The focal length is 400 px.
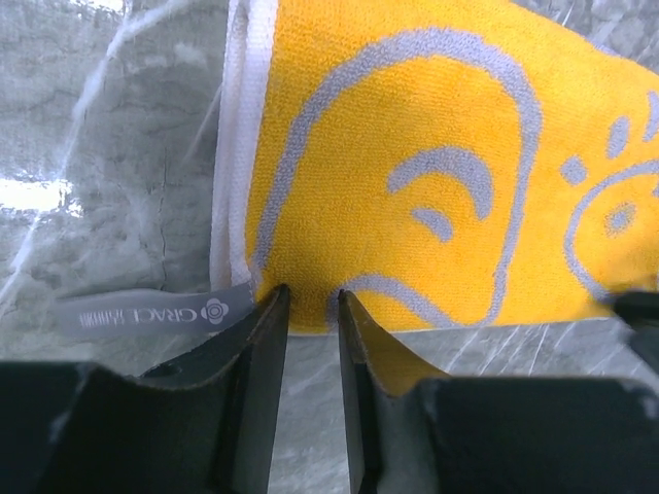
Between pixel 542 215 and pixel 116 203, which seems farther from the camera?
pixel 542 215

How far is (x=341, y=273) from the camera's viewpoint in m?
0.152

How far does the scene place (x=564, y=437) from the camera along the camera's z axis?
0.100 ft

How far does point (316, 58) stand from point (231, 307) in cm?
8.5

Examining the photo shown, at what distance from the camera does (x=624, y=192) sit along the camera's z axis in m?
0.198

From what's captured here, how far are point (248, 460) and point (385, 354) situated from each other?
38 millimetres

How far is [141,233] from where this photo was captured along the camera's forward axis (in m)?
0.128

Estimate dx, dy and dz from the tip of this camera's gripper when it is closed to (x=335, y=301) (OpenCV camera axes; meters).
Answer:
(0.009, 0.002, 0.007)

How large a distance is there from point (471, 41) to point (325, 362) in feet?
0.453

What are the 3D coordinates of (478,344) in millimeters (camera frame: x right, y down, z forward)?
(84, 53, 225)

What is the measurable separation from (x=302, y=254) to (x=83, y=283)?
7.1 centimetres

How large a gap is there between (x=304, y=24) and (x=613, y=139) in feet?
0.488

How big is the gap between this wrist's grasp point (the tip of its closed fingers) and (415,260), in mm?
45

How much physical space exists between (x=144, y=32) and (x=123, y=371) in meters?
0.110

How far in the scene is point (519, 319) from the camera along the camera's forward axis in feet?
0.669

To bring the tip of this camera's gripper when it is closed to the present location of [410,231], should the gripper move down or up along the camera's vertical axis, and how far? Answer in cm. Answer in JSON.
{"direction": "up", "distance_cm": 2.5}

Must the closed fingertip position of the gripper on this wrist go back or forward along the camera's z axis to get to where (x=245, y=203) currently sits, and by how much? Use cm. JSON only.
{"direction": "back", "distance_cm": 2.0}

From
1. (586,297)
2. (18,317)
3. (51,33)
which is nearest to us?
(51,33)

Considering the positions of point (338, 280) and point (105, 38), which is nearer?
point (105, 38)

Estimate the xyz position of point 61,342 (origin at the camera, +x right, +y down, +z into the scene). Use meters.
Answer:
(-0.087, 0.030, 0.130)

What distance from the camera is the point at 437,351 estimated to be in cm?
21.2

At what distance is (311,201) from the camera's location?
0.446ft

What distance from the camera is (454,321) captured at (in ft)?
0.600

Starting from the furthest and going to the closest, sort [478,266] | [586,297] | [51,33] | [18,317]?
[586,297] → [478,266] → [18,317] → [51,33]

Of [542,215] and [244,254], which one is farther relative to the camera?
[542,215]

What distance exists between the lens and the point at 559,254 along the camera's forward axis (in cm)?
19.7

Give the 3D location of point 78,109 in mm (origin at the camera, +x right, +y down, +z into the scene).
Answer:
(-68, -38, 109)
